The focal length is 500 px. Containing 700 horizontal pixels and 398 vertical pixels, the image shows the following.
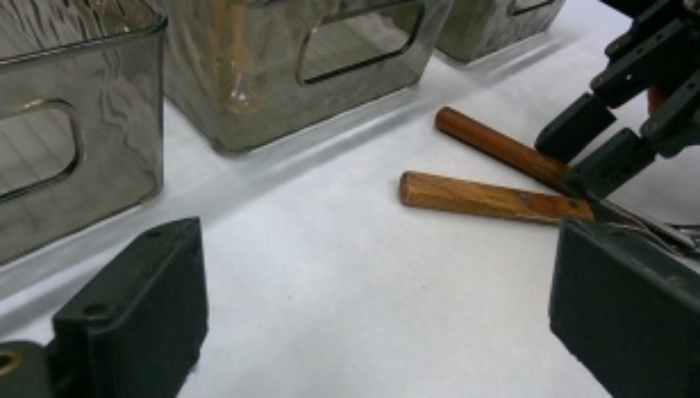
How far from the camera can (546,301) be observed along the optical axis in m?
0.22

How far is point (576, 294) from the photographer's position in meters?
0.09

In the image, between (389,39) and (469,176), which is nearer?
(469,176)

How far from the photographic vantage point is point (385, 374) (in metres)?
0.17

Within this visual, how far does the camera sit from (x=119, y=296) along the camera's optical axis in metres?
0.07

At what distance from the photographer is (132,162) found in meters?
0.18

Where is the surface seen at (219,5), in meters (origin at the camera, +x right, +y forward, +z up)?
(-0.047, 0.179, 0.070)

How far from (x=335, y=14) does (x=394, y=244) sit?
10.1 cm

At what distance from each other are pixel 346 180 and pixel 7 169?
0.14 meters

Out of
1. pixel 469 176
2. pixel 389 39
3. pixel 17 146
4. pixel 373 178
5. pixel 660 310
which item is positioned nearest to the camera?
pixel 660 310

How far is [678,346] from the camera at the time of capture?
70mm

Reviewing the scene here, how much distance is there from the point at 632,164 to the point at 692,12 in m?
0.08

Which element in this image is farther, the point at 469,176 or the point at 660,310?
the point at 469,176

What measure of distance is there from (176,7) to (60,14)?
54mm

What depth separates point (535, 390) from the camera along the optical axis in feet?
0.61

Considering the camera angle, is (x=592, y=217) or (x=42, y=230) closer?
(x=42, y=230)

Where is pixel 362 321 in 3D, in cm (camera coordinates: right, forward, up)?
(0.5, 18.7, -4.7)

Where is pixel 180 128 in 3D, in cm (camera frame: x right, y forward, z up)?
(-8.0, 23.4, 3.3)

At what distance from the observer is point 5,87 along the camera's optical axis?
0.12 meters

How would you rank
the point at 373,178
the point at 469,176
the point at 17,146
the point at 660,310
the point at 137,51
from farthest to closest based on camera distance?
the point at 469,176 → the point at 373,178 → the point at 17,146 → the point at 137,51 → the point at 660,310

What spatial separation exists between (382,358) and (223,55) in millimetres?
130

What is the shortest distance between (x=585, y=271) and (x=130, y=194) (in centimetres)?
16.1

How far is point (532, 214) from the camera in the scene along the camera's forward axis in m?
0.24
